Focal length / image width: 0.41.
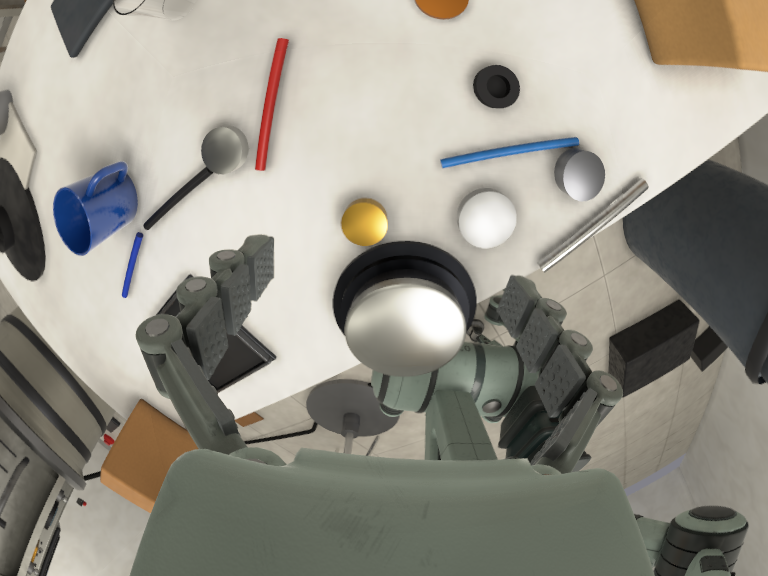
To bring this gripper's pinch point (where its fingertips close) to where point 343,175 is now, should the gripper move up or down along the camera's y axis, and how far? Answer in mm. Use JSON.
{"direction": "up", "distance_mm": 109}

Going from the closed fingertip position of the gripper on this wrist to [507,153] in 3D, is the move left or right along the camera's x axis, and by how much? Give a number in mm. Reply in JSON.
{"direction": "right", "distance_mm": 119}

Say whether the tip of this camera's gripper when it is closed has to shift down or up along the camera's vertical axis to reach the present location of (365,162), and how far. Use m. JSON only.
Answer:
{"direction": "up", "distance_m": 0.120}

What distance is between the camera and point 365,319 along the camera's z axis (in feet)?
1.083

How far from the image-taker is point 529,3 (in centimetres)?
19.3

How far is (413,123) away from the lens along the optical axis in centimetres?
27.5

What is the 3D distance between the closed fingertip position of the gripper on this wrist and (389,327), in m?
0.192

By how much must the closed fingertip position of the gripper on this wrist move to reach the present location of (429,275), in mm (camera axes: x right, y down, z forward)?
(45, -7, 185)

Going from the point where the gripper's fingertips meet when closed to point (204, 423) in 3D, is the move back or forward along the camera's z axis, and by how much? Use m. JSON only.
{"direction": "back", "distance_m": 0.092}

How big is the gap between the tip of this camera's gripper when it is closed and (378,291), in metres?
0.163

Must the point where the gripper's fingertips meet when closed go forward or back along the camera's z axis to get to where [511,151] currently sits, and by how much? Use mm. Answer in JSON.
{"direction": "forward", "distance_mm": 124}

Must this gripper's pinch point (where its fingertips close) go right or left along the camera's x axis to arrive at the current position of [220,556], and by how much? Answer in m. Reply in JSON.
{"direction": "left", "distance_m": 0.024}

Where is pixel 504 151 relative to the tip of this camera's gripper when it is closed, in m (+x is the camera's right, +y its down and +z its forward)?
(0.116, -0.130, 0.125)

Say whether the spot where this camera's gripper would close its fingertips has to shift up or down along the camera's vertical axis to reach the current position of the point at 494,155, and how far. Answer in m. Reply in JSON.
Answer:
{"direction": "up", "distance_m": 0.125}

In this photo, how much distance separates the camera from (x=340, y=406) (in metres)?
1.664

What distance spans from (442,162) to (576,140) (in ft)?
0.495

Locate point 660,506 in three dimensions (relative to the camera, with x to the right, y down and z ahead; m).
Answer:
(4.669, 3.690, 2.818)

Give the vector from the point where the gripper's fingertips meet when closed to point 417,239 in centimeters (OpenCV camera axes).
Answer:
(3.3, -4.7, 19.2)
